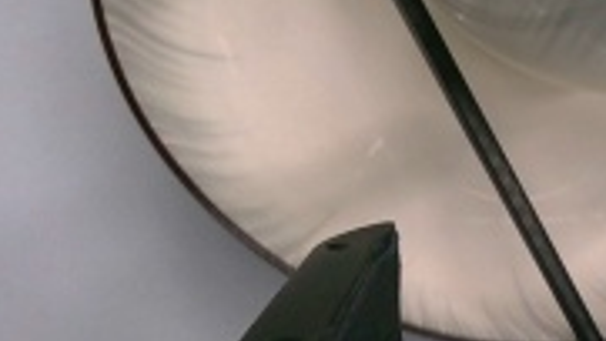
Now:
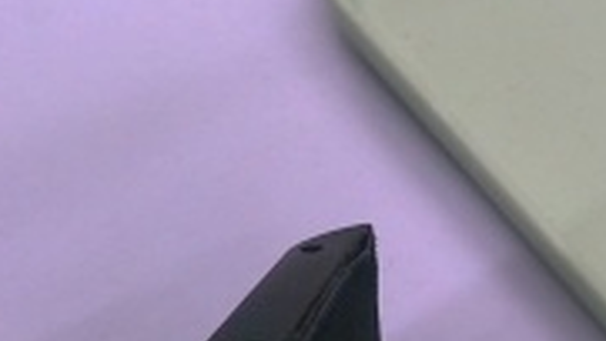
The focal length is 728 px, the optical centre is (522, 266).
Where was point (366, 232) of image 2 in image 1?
on the gripper
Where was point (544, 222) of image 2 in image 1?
out of view
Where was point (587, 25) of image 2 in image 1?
out of view
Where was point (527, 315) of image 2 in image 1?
out of view
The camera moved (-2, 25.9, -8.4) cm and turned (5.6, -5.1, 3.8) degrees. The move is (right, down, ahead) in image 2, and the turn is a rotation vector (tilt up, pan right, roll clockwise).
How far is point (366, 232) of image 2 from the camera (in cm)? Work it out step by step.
In image 1: it moves with the camera, so can't triangulate
Depth by eye ≈ 9.9 cm
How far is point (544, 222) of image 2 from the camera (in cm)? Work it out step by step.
In image 1: out of view, so can't triangulate
Depth by eye ≈ 15.0 cm
